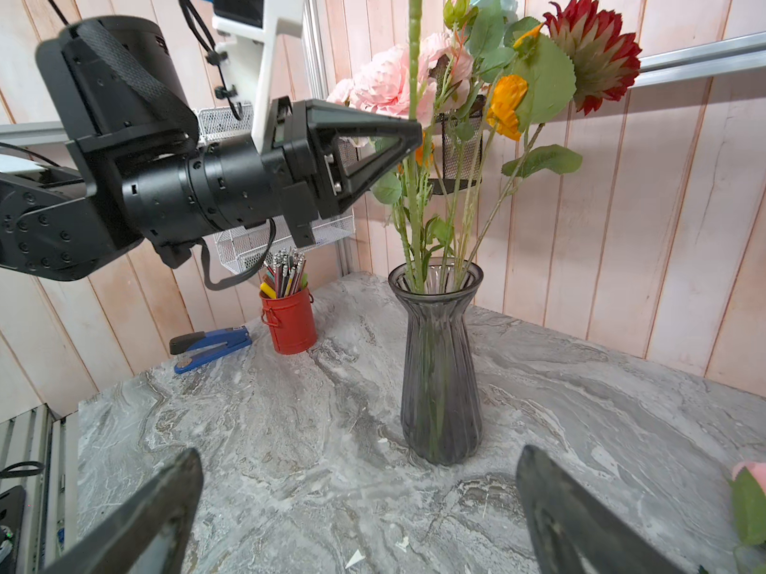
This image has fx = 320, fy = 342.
Prompt: Pushing it toward the image centre, which direction does the orange bloom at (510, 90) go: left or right?
Response: left

Prompt: If the gripper moved left, as seen from its wrist camera, would that carry it toward the vase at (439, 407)?
Response: no

Prompt: Drag the orange bloom horizontally toward the nearest side edge of the frame. Which of its sides is at the back, right or left?
Response: left

